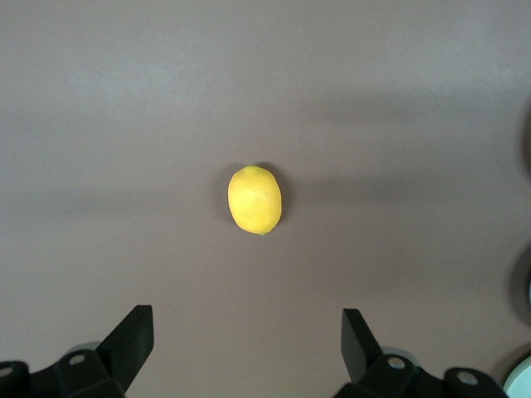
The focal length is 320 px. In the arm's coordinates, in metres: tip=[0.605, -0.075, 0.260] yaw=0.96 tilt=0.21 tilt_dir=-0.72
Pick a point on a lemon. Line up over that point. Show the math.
Lemon: at (255, 198)
Spot straight below the gripper: (262, 204)
Error right in the image ≈ -0.007 m
Error up in the image ≈ 0.007 m
Image right, in the arm's axes = (cos(yaw), sin(yaw)) = (cos(0.96), sin(0.96)) = (0.574, 0.819)
Image up, in the arm's axes = (-sin(yaw), cos(yaw)) = (-0.819, 0.574)
Move = error right × image right + error up × image up = -0.007 × (0.574, 0.819) + 0.007 × (-0.819, 0.574) = (-0.010, -0.002) m
New position = tip + move = (0.605, -0.075) + (-0.010, -0.002) = (0.595, -0.077) m
Length of the move = √((-0.010)² + (-0.002)²) = 0.010 m
Lined up before the move (within 0.02 m)? 0.010 < 0.02, so yes
